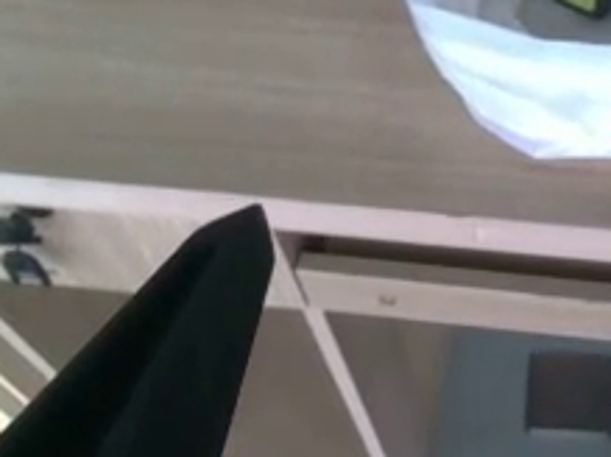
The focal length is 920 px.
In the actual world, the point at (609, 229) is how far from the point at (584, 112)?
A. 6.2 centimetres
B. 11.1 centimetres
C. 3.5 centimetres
A
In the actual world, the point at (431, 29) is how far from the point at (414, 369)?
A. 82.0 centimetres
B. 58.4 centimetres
B
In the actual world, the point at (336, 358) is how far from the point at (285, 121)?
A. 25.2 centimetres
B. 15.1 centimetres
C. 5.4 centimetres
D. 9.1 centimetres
A
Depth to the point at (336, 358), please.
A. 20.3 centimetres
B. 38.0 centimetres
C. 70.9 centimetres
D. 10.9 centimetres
C
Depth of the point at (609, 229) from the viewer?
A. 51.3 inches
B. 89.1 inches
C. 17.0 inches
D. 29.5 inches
C
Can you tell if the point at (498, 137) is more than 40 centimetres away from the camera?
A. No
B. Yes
B
